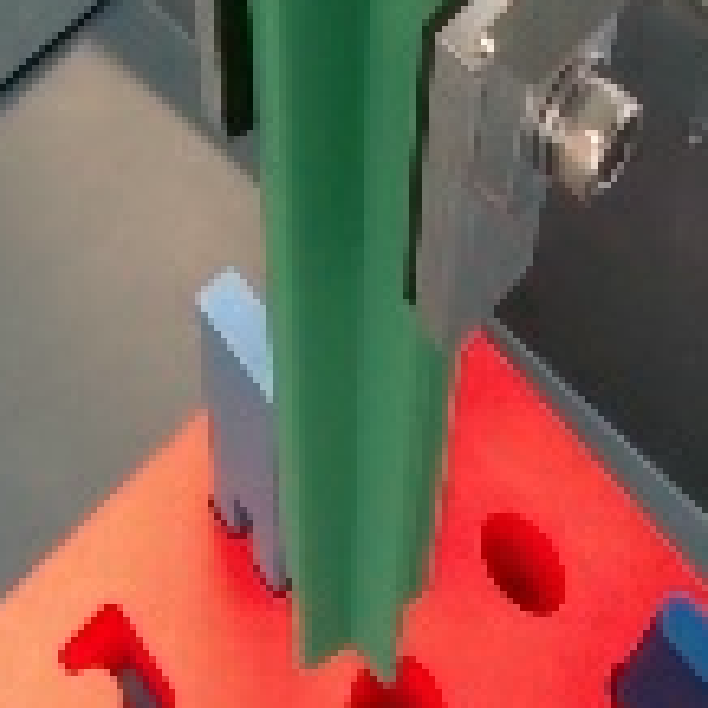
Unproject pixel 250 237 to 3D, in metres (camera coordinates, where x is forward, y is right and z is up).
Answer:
(0.518, -0.053, 0.045)

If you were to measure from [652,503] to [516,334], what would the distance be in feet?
0.29

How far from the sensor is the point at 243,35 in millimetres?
144

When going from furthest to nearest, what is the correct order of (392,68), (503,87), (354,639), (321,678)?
(321,678), (354,639), (392,68), (503,87)

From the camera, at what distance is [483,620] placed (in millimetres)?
385

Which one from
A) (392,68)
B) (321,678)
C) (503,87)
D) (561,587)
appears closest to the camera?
(503,87)

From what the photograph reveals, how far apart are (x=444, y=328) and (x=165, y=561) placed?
0.902ft

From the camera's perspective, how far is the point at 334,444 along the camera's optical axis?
18.4cm

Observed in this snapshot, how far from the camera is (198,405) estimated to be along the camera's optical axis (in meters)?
0.47

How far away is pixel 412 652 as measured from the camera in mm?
377

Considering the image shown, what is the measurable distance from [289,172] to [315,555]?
0.08 metres

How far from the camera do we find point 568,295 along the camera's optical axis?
474 mm

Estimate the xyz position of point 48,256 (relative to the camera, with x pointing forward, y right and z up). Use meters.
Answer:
(0.505, -0.154, 0.037)

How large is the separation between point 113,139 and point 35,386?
0.397ft

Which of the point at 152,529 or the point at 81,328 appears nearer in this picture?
the point at 152,529

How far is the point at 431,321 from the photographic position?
133 millimetres

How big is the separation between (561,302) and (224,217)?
0.569 ft

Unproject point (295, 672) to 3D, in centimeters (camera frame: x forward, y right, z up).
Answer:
(37.1, -2.2, -8.8)

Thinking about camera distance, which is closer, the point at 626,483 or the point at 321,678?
the point at 321,678

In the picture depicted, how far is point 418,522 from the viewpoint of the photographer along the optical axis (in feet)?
0.63

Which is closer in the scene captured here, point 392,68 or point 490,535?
point 392,68

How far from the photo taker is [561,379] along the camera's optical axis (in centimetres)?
49.8

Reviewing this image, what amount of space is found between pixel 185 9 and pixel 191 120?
54 millimetres
